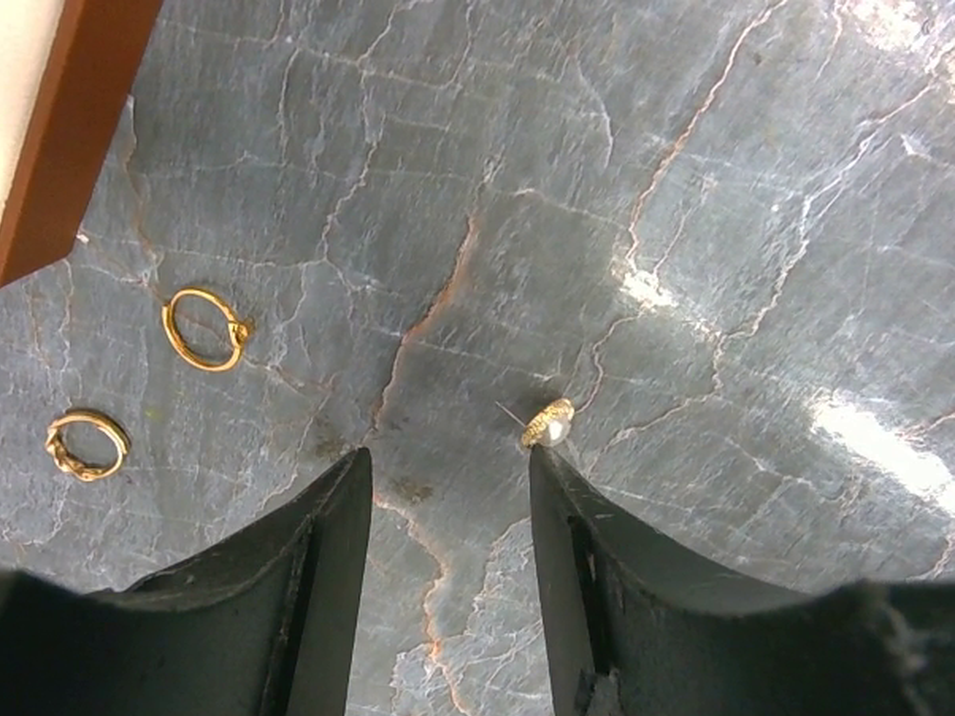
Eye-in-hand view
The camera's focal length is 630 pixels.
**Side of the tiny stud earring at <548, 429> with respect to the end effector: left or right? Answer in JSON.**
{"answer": "right"}

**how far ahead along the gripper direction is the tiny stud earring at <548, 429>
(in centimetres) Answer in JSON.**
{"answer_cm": 0.9}

